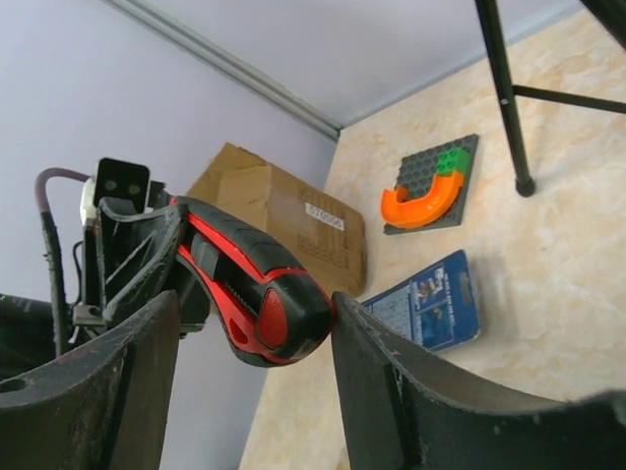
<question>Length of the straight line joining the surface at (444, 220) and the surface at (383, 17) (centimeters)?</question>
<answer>The distance is about 32.7 centimeters.</answer>
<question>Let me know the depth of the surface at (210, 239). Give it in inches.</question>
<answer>That's 7.1 inches.</answer>
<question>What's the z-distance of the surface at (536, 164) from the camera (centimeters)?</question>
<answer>Around 50.8 centimeters.</answer>
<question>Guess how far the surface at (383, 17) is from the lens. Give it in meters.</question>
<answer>The camera is 0.672 meters from the surface at (383, 17).</answer>
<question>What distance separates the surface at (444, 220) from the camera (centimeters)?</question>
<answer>Around 57.7 centimeters.</answer>
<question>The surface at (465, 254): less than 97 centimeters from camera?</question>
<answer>yep</answer>
